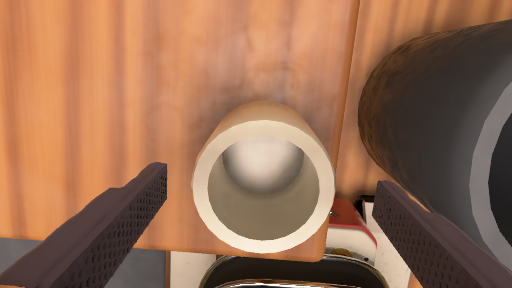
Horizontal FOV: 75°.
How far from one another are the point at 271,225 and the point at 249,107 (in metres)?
0.094

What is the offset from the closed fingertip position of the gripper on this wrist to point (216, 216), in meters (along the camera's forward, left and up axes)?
(0.023, 0.037, -0.022)

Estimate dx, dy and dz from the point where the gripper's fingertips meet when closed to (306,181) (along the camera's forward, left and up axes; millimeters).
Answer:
(68, -33, -3)

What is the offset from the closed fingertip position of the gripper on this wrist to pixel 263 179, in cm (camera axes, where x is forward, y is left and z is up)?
(10.6, 0.2, -0.5)

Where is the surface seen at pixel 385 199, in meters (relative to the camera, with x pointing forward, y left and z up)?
(0.189, -0.074, -0.032)

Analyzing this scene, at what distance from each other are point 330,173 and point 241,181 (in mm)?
113

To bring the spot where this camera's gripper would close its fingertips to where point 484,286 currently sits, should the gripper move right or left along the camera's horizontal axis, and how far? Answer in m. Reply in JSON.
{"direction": "right", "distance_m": 0.064}

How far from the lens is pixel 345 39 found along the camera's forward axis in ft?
0.954

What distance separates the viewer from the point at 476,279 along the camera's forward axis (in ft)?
0.360

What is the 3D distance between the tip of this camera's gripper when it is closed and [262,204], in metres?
0.090

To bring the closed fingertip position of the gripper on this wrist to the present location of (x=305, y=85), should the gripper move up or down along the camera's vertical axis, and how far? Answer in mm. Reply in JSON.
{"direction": "up", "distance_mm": 81}

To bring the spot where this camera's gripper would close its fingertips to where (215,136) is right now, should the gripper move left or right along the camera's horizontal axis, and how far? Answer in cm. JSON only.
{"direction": "left", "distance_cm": 3.6}

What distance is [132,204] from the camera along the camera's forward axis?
0.147m

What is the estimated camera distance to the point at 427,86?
467 mm

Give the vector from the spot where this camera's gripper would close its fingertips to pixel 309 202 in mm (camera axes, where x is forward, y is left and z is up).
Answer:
(38, -30, -15)

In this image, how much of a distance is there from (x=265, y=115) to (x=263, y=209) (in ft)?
0.324

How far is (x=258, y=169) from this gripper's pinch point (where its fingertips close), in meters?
0.104

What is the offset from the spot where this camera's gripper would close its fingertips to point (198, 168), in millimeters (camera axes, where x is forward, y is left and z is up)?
(15, 48, 12)

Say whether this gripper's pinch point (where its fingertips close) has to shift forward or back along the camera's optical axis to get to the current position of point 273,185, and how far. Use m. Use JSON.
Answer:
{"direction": "forward", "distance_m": 0.107}

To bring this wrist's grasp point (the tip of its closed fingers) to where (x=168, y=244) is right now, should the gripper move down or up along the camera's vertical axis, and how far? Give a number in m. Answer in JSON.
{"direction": "down", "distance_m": 0.075}
